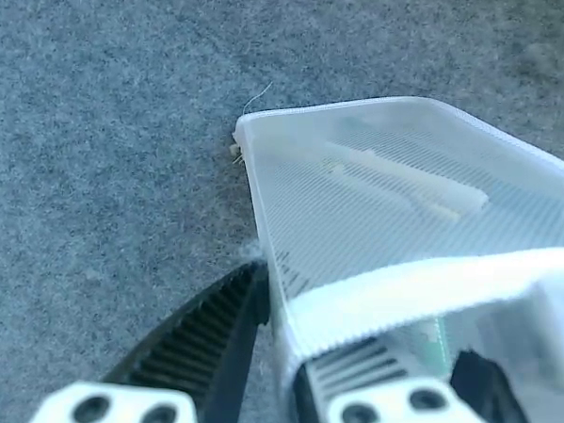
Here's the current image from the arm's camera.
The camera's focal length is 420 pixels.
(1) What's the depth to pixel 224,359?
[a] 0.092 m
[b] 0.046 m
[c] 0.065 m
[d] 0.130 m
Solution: a
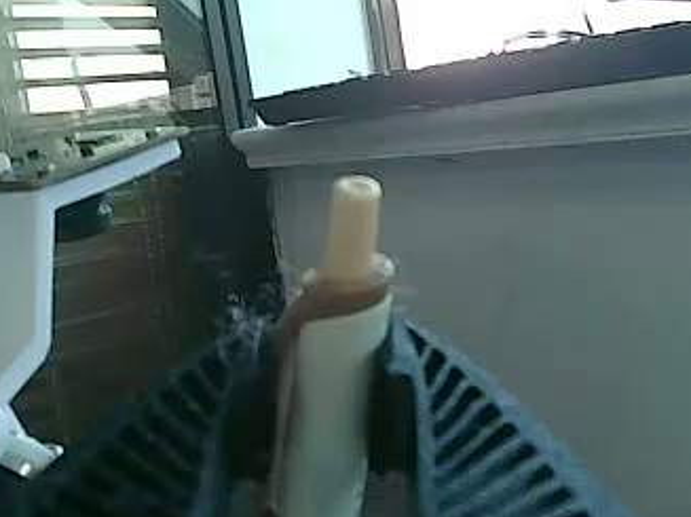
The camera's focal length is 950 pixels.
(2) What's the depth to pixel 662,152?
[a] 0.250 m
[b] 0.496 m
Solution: b
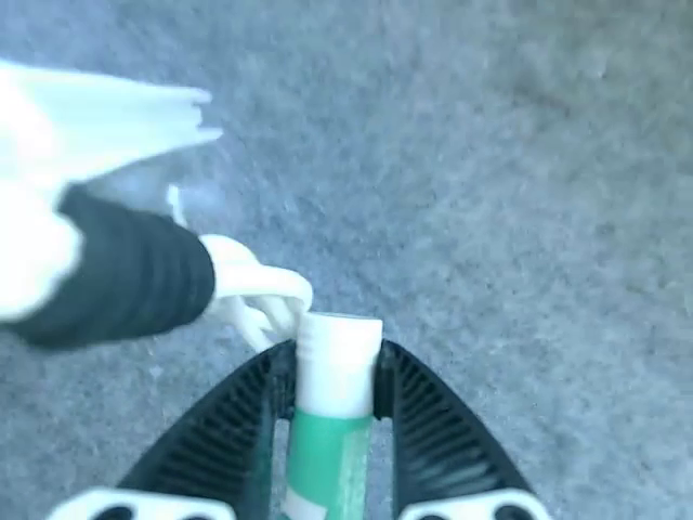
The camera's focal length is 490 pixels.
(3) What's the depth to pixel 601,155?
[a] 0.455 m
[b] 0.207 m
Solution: b
